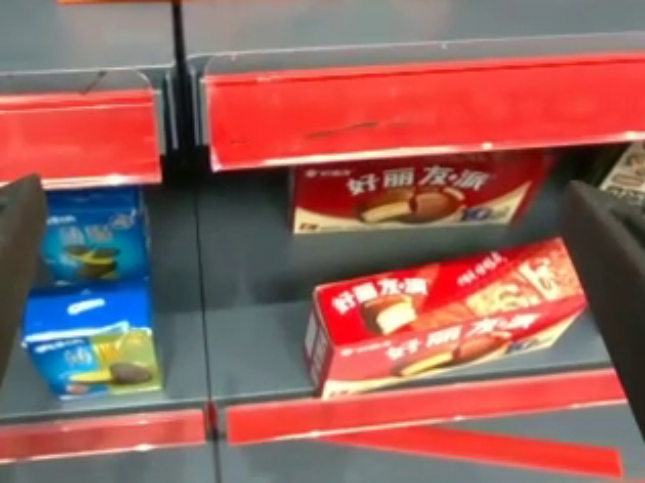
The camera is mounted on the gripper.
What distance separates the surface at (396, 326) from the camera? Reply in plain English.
Roughly 550mm from the viewpoint.
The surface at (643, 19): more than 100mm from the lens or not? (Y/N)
Y.
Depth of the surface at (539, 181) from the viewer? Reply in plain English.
Roughly 684mm.
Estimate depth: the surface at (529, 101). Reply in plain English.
Its depth is about 299mm.
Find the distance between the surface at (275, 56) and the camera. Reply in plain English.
The camera is 277mm from the surface at (275, 56).
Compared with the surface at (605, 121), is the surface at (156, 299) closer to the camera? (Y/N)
N.
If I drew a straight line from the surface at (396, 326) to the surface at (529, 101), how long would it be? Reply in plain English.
I'd say 285mm.
